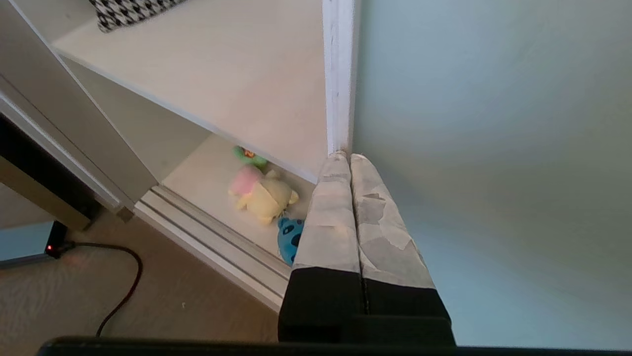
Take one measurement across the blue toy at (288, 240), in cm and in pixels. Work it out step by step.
Physical size ≈ 10.2 cm
Edges: (285, 262), (291, 219)
Apparent size = √((291 − 285)² + (262 − 219)²) = 43 px
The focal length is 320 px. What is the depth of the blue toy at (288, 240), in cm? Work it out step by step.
Depth = focal length × physical size / apparent size = 320 × 10.2 / 43 = 75.9 cm
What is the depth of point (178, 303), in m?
0.84
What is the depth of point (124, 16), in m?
0.62
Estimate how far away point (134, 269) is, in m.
0.90
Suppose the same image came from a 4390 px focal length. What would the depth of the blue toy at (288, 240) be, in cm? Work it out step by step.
Depth = focal length × physical size / apparent size = 4390 × 10.2 / 43 = 1041.3 cm
